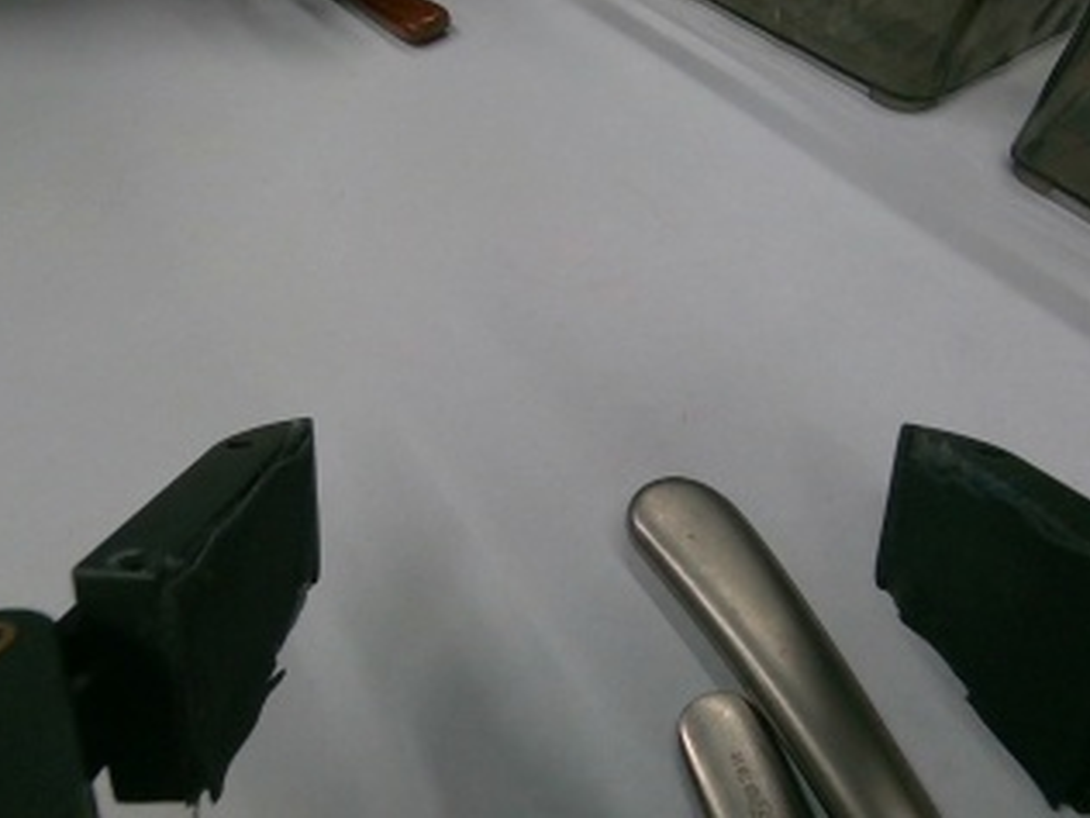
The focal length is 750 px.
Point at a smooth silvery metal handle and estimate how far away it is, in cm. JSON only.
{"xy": [705, 550], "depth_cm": 12.2}
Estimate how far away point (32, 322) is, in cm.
16.7
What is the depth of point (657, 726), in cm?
11.0
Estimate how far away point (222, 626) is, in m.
0.065
